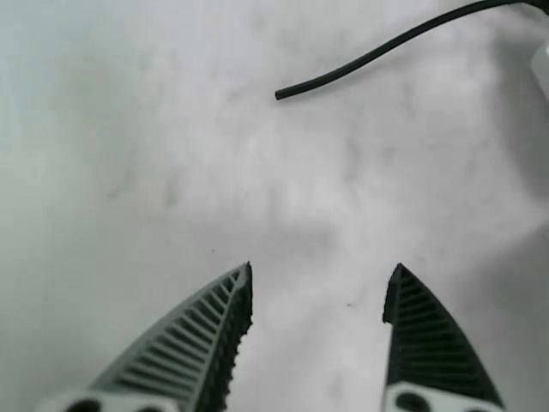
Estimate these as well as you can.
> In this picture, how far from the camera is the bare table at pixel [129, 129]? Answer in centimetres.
~17.4 centimetres
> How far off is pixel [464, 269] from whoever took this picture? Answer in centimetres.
~14.8 centimetres
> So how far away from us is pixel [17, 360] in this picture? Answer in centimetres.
~17.8 centimetres
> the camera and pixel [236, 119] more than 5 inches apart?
yes
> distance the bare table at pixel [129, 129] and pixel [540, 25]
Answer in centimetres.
~17.2 centimetres
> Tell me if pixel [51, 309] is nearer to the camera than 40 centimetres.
yes
